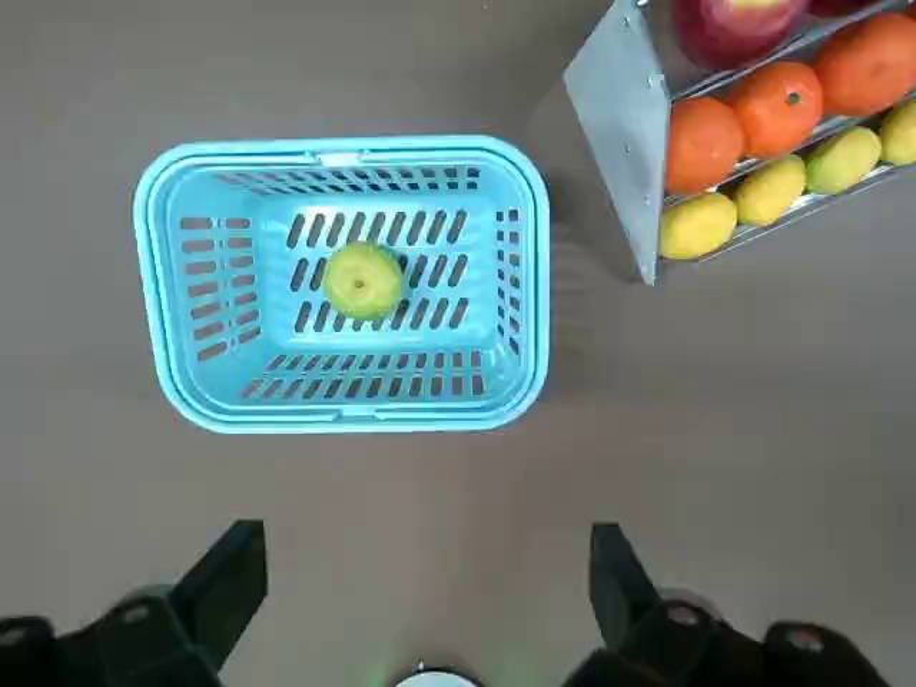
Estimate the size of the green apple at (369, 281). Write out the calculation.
Physical span ≈ 8.0 cm
Edge pixels: (324, 281), (404, 281)
Span in pixels = 404 - 324 = 80 px
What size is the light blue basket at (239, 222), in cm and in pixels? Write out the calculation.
Physical span ≈ 31.9 cm
Edge pixels: (143, 287), (546, 281)
Span in pixels = sqrt((546 - 143)^2 + (287 - 281)^2) = 403 px
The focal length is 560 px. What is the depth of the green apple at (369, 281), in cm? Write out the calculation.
Distance = focal length * physical span / span in pixels = 560 * 8.0 / 80 = 56.0 cm
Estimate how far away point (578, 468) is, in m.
0.661
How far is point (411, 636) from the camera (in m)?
0.712
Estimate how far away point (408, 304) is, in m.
0.620
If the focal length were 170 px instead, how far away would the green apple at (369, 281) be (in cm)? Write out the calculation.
Distance = focal length * physical span / span in pixels = 170 * 8.0 / 80 = 17.0 cm
